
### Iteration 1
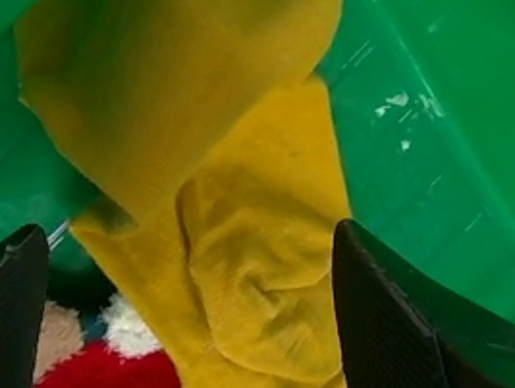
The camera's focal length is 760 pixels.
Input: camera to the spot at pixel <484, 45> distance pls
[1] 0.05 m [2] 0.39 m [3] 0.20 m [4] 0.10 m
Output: [3] 0.20 m
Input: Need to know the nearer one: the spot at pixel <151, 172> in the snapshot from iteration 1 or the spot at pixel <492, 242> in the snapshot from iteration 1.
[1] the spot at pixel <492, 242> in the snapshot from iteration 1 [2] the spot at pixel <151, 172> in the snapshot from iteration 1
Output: [2] the spot at pixel <151, 172> in the snapshot from iteration 1

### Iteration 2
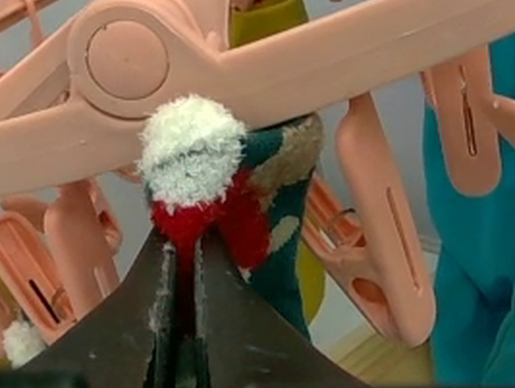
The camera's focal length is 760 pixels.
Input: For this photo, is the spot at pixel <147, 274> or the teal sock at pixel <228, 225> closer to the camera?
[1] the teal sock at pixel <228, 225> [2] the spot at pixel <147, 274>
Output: [2] the spot at pixel <147, 274>
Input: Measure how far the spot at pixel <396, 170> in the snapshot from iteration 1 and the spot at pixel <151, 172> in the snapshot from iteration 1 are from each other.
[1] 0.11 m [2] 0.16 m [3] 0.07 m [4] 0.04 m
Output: [1] 0.11 m
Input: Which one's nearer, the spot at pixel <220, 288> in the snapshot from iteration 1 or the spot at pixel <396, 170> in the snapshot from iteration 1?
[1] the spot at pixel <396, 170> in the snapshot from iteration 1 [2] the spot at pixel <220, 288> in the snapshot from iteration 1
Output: [2] the spot at pixel <220, 288> in the snapshot from iteration 1
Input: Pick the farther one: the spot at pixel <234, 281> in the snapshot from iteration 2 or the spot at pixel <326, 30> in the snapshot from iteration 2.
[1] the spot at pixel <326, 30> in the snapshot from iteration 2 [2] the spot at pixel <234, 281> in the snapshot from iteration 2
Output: [1] the spot at pixel <326, 30> in the snapshot from iteration 2
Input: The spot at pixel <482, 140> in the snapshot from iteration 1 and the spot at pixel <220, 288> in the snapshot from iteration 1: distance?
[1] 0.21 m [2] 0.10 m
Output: [2] 0.10 m
